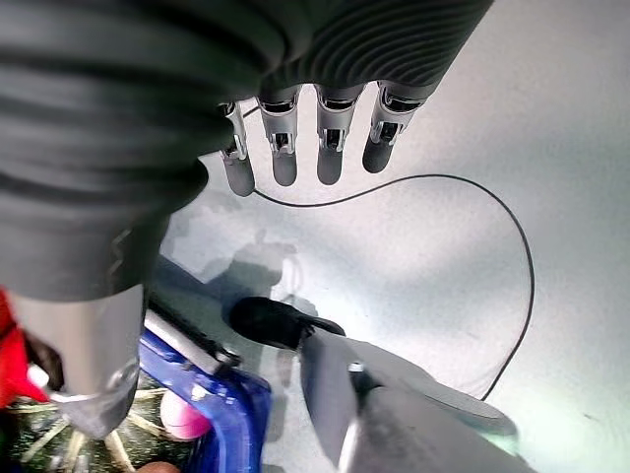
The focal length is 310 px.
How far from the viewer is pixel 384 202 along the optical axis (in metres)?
0.588

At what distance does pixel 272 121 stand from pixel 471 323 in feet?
1.921

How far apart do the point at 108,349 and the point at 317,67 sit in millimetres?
76

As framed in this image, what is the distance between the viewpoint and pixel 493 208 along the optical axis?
0.608 metres

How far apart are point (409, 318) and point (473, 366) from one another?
0.483 ft

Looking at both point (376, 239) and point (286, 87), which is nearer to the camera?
point (286, 87)

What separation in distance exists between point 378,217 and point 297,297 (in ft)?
0.696

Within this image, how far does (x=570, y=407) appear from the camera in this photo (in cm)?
59.1

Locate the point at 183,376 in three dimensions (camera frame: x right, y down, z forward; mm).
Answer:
(-68, 74, 183)

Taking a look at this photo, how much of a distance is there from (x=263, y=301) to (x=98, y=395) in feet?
1.431

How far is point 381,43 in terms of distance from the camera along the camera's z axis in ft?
0.222

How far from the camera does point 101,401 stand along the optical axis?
72 mm

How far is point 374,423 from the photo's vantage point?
0.150 meters

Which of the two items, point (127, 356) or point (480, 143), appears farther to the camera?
point (480, 143)

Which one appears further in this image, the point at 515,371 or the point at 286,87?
the point at 515,371

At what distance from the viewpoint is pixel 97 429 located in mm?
78

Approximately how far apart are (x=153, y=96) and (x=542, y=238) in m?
0.756

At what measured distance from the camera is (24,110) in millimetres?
36

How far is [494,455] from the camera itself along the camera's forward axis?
0.387ft

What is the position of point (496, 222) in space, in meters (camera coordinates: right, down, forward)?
(0.381, -0.055, 0.606)

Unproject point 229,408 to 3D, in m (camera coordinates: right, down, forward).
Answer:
(-0.040, 0.091, 0.180)
